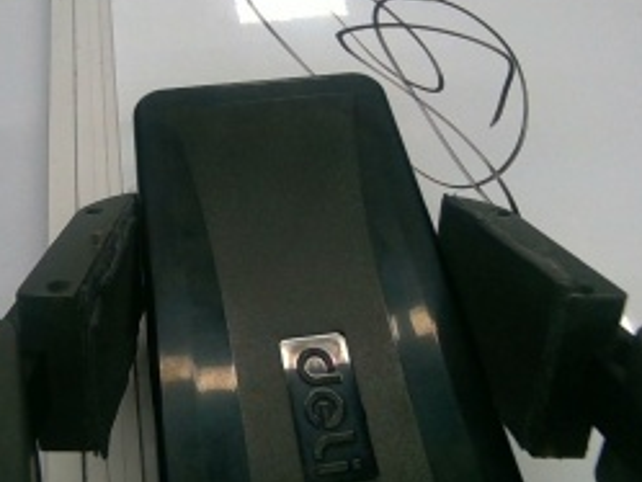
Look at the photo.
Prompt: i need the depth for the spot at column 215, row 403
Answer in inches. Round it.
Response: 3 in.

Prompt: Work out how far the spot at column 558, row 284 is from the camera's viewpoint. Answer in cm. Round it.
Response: Approximately 7 cm.

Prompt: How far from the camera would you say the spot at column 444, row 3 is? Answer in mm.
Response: 176 mm from the camera.

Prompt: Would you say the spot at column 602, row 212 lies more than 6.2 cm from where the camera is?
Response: yep

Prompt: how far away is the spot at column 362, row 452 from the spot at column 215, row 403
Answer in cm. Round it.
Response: approx 2 cm

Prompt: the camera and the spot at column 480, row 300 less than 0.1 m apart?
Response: yep

